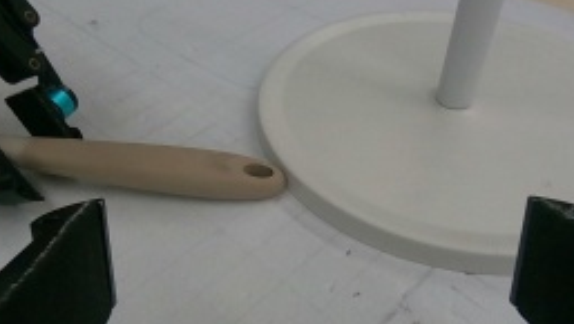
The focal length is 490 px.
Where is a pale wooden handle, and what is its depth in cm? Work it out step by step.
Location: (146, 168)
Opposite edges: (138, 190), (143, 143)
Size in the image = √((143 − 138)² + (190 − 143)²) = 47 px
True size ≈ 2.2 cm
Depth = focal length × true size / size in the image = 490 × 2.2 / 47 = 22.9 cm
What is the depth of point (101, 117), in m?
0.271
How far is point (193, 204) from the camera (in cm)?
22.2
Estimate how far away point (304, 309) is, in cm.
18.3
